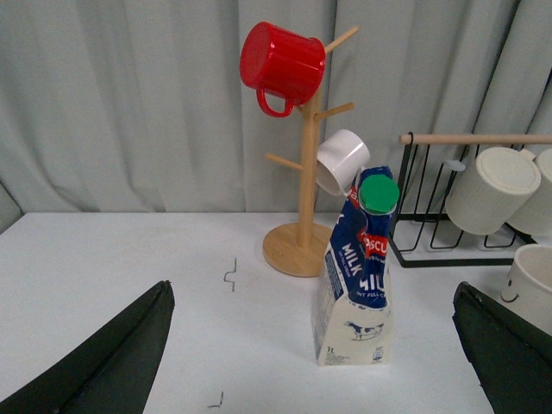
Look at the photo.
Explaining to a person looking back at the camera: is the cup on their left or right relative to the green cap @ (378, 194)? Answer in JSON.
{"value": "right"}
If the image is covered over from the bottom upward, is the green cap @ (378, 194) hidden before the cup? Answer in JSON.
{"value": "yes"}
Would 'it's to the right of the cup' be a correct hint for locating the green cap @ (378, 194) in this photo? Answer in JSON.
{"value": "yes"}
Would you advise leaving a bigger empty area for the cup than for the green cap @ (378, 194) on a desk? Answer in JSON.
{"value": "yes"}
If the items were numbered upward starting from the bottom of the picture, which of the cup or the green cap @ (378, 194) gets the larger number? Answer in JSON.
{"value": "the cup"}
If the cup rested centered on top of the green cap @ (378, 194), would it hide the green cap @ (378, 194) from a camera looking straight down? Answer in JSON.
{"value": "yes"}
